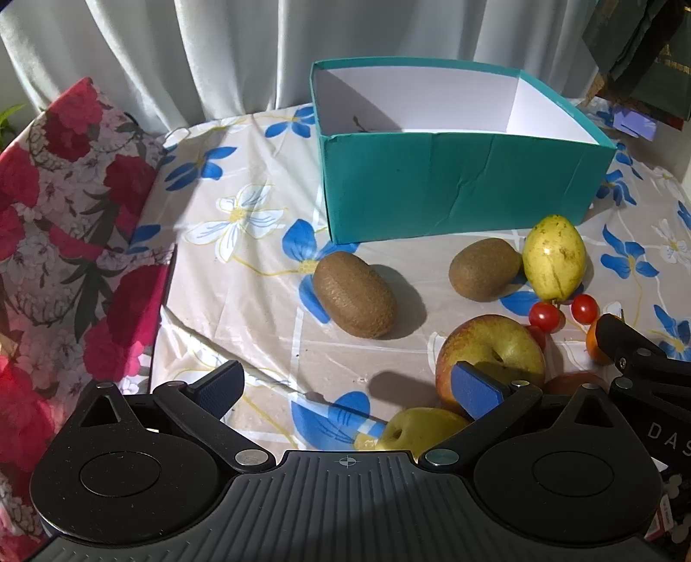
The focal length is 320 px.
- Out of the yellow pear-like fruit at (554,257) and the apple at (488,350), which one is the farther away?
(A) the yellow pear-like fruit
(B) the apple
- (A)
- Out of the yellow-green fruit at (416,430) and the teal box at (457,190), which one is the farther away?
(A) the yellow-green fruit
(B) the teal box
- (B)
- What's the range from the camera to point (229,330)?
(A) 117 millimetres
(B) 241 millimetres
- (B)
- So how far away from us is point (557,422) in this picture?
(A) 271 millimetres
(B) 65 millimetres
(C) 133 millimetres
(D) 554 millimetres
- (B)
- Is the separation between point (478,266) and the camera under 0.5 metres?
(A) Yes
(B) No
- (A)
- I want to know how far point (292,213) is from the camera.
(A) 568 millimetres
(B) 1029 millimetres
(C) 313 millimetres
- (C)
